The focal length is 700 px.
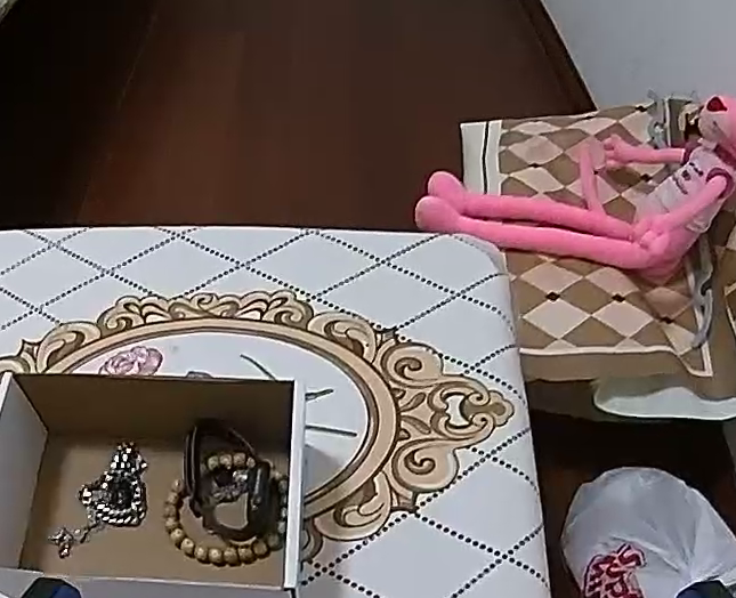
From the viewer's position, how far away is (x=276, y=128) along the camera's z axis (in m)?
1.39

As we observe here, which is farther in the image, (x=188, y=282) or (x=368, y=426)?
(x=188, y=282)

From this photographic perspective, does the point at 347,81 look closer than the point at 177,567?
No

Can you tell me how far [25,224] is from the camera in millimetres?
1190

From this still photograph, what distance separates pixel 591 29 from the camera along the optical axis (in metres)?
1.37

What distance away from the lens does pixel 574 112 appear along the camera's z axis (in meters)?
1.48

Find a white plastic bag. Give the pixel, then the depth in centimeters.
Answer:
[645, 570], 65.4 centimeters

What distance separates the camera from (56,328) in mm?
488

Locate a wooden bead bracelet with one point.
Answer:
(200, 535)

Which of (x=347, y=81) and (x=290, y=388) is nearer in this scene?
(x=290, y=388)

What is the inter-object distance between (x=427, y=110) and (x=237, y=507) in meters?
1.20

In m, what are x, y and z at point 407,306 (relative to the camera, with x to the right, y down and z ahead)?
(0.029, 0.005, 0.515)

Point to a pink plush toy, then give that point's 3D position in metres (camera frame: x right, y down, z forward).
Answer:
(674, 236), at (0.355, -0.079, 0.765)

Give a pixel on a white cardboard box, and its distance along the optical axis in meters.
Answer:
(143, 592), 0.319 meters

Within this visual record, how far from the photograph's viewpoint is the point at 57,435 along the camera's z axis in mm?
426

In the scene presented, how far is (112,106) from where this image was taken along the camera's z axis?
1.43 metres

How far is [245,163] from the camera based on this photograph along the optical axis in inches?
51.65

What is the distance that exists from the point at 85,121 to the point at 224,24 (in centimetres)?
48.4

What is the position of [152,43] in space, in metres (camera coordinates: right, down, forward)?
(-0.527, -0.640, 1.607)

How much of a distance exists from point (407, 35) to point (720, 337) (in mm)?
1173

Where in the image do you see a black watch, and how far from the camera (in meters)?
(231, 484), 0.413 meters

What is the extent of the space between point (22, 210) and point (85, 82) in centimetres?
43.8

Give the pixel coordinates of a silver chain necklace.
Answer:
(111, 492)
